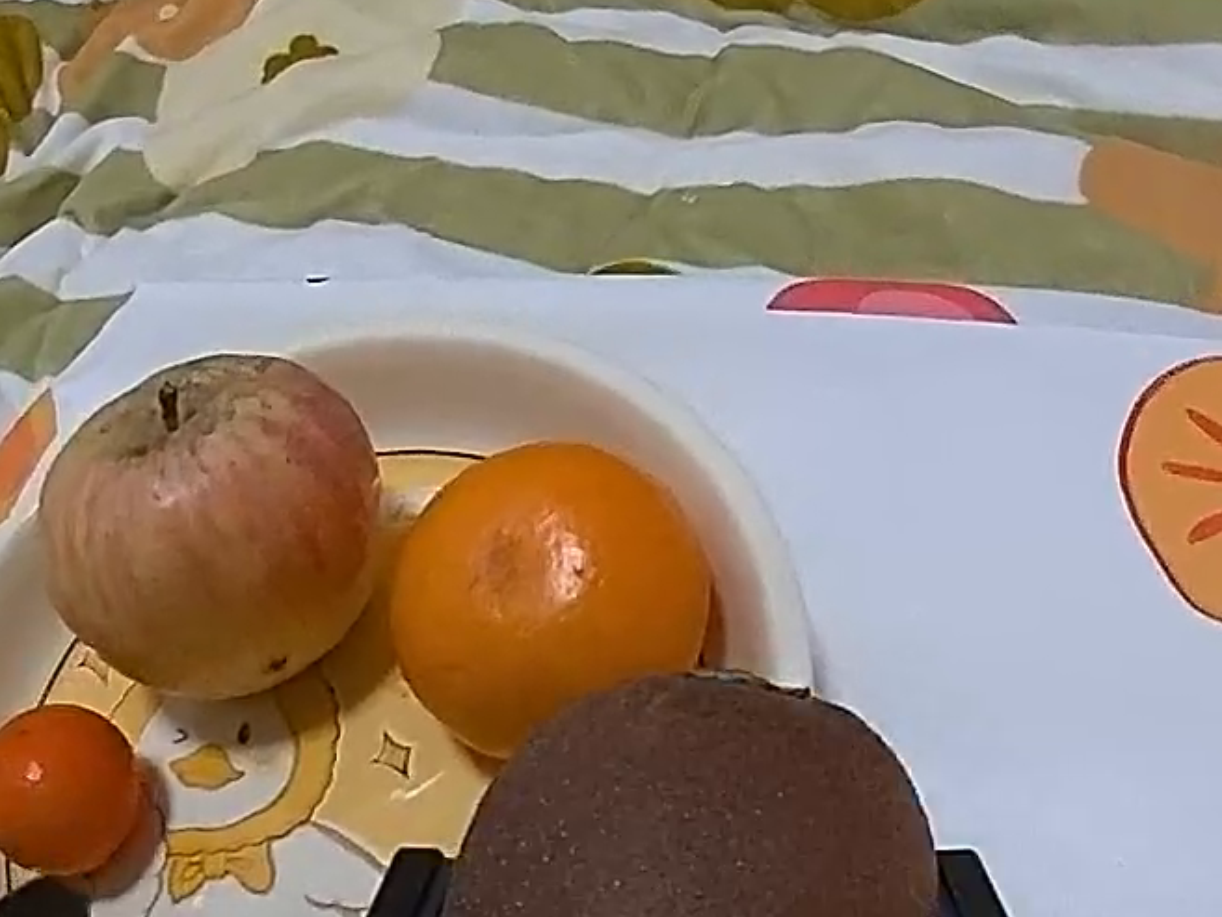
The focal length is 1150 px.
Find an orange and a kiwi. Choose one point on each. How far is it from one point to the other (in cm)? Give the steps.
Orange: at (555, 571), depth ≈ 19.1 cm
Kiwi: at (689, 899), depth ≈ 9.6 cm
Difference in the image plane ≈ 3.6 cm
Depth difference = 19.1 - 9.6 = 9.5 cm
Straight-line distance = √(difference in the image plane² + depth difference²) = √(3.6² + 9.5²) = 10.2 cm
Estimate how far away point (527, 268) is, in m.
0.616
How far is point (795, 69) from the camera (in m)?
0.657
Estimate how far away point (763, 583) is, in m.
0.203
